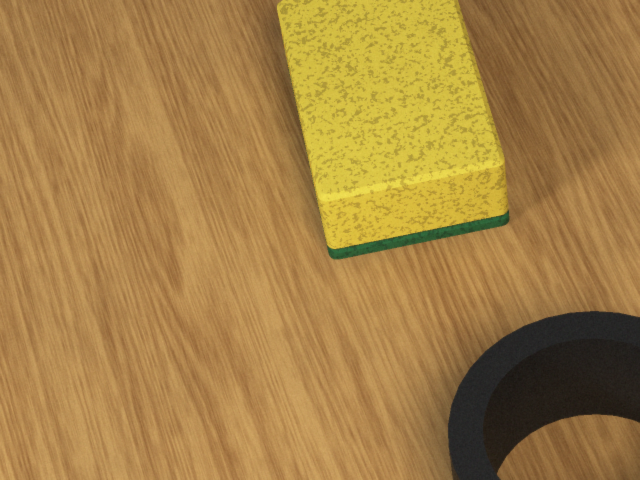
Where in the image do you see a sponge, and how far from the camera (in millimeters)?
(393, 122), 868 millimeters

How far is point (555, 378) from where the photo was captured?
0.796 metres

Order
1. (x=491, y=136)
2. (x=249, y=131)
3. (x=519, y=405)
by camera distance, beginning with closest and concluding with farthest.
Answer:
(x=519, y=405) < (x=491, y=136) < (x=249, y=131)

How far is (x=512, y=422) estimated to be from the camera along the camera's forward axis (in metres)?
0.799

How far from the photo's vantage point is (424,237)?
2.871ft

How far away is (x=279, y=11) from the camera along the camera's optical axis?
36.06 inches

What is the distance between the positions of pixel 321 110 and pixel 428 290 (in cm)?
8.4

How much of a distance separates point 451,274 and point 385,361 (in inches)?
1.91

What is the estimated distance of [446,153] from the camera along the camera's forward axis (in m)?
0.854

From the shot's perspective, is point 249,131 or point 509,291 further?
point 249,131

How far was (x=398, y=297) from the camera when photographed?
86.2 cm

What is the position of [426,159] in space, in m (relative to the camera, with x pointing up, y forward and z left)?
(0.031, 0.853, -0.042)

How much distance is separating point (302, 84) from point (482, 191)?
0.088 m

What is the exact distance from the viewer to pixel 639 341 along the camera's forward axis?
77.7 cm

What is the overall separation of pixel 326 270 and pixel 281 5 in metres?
0.119

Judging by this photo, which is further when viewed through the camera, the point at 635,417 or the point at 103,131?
the point at 103,131

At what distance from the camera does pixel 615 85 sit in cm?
91.9

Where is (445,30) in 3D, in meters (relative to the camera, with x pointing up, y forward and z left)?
(0.086, 0.896, -0.051)
